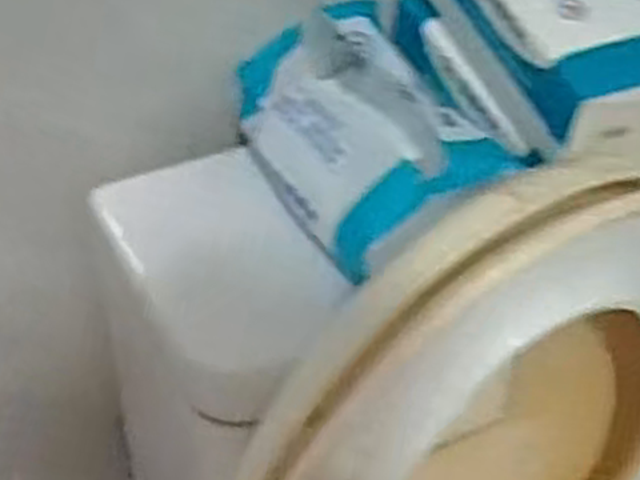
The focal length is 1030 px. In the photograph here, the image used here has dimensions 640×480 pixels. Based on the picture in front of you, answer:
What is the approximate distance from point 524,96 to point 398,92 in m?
0.060

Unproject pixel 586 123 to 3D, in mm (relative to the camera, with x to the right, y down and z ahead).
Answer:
(119, -52, 456)

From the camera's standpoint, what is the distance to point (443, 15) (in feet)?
1.803

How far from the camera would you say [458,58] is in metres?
0.541

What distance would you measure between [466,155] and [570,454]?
29.4 centimetres

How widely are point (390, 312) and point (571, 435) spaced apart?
1.016 ft

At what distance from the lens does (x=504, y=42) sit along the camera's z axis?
48.2 centimetres

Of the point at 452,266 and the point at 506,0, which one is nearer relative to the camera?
the point at 452,266

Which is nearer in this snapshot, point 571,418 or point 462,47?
point 462,47

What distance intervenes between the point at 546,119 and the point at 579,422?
266 mm

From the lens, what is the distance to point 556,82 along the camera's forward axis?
458 mm

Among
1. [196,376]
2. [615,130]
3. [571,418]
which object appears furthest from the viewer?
[571,418]

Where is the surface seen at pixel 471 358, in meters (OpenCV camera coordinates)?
(0.065, 0.050, 0.436)

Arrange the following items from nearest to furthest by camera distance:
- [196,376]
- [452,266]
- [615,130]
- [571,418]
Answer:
[452,266] → [615,130] → [196,376] → [571,418]

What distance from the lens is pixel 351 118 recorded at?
489 millimetres

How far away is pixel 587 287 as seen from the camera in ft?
1.472

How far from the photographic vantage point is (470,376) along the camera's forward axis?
17.35 inches

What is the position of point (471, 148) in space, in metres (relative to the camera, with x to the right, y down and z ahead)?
(0.071, -0.043, 0.478)

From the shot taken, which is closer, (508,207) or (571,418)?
(508,207)

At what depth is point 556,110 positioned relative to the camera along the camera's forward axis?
18.14 inches

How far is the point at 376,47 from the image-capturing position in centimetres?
52.7

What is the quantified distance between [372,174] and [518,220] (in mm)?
104

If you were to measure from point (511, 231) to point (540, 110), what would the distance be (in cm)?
10.2
